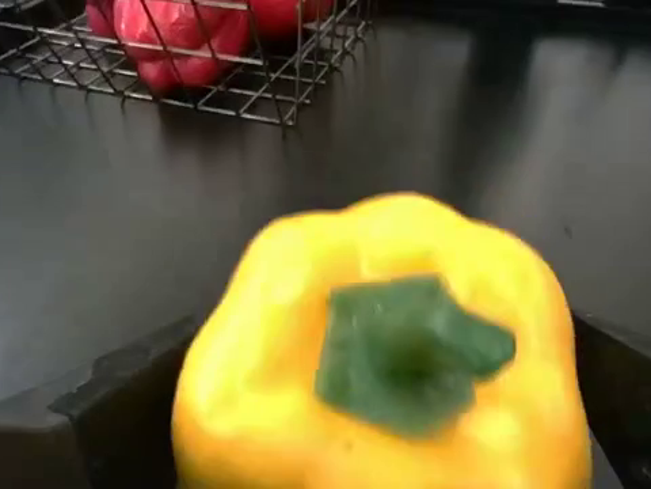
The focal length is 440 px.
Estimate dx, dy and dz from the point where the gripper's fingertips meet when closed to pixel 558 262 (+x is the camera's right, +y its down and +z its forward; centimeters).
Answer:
(7.7, -1.3, 6.2)

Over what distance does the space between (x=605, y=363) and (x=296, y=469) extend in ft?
0.211

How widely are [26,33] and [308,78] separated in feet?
0.756

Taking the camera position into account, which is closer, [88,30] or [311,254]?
[311,254]

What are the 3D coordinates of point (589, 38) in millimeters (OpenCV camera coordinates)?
(198, -154, 318)

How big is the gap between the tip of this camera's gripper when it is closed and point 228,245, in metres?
0.101

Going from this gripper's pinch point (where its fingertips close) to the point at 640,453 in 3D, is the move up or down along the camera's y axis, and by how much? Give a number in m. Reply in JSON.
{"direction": "down", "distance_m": 0.018}

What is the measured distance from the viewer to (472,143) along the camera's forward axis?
0.231 m

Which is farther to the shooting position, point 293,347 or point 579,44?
point 579,44

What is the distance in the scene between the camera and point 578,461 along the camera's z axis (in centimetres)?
6.6

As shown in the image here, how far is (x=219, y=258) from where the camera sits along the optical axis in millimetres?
183

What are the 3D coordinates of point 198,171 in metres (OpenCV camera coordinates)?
(-0.063, -0.036, 0.226)

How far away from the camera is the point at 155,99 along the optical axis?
27.7 cm

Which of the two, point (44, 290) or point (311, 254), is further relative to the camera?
point (44, 290)

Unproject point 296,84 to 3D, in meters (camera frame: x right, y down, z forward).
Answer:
(-0.017, -0.093, 0.257)

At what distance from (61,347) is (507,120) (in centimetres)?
24.0

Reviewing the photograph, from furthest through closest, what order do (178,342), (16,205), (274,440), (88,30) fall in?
(88,30)
(16,205)
(178,342)
(274,440)

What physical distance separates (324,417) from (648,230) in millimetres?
183

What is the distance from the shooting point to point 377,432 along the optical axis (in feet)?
0.215

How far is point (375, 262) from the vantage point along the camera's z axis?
7.8 centimetres

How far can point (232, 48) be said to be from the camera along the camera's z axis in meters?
0.281

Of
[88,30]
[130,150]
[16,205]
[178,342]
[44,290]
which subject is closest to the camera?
[178,342]

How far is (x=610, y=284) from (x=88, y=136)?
27.1cm

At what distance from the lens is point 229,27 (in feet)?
0.907

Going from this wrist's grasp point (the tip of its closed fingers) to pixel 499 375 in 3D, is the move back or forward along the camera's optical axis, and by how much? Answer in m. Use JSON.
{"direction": "back", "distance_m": 0.039}

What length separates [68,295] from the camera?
6.85 inches
